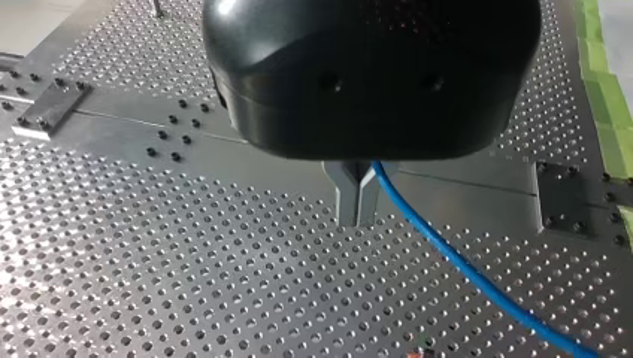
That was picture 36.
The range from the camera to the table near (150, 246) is 45.7 cm.
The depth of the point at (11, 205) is 48.2 cm.
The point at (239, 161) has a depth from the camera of 53.5 cm.
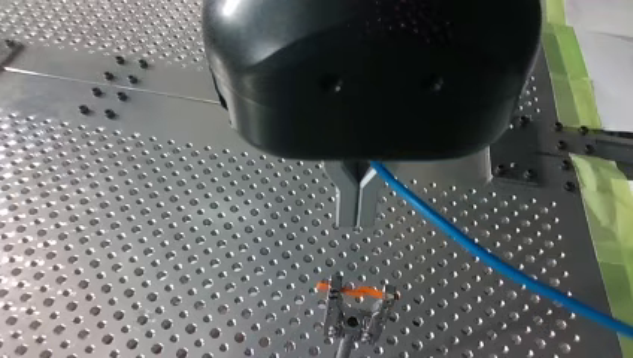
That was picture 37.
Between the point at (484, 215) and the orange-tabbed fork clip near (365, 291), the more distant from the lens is the point at (484, 215).
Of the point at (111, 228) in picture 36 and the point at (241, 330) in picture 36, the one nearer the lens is the point at (241, 330) in picture 36.
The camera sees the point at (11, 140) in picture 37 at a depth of 47.3 cm.
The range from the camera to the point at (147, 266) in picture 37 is 39.5 cm.
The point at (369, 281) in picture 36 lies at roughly 44.1 cm from the camera.
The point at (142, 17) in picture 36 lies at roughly 71.9 cm from the camera.
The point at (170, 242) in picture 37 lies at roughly 41.1 cm from the camera.
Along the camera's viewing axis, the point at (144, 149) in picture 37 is 47.6 cm out.
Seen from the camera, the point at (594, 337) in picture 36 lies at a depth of 41.3 cm.
